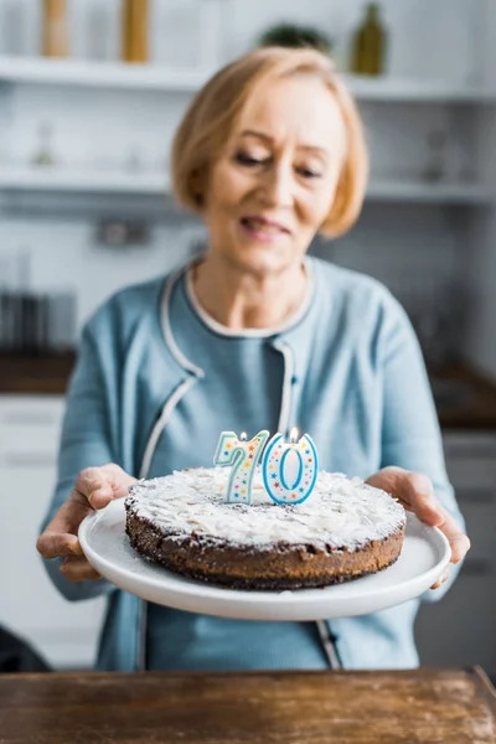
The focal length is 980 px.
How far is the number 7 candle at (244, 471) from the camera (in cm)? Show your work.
Edges: (245, 434), (226, 501)
True size ≈ 7.5 cm
Apparent size = √((245 - 226)² + (501 - 434)²) = 70 px
Depth = focal length · true size / apparent size = 980 · 7.5 / 70 = 105.0 cm
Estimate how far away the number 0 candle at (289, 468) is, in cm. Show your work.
Edges: (291, 434), (291, 504)
True size ≈ 7.5 cm
Apparent size = 504 - 434 = 70 px
Depth = focal length · true size / apparent size = 980 · 7.5 / 70 = 105.0 cm
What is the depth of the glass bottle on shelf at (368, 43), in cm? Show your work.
Edges: (374, 3), (366, 75)
True size ≈ 25.1 cm
Apparent size = √((374 - 366)² + (75 - 3)²) = 72 px
Depth = focal length · true size / apparent size = 980 · 25.1 / 72 = 341.6 cm
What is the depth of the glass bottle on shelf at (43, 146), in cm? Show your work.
Edges: (43, 121), (43, 166)
True size ≈ 16.2 cm
Apparent size = 166 - 121 = 45 px
Depth = focal length · true size / apparent size = 980 · 16.2 / 45 = 352.8 cm
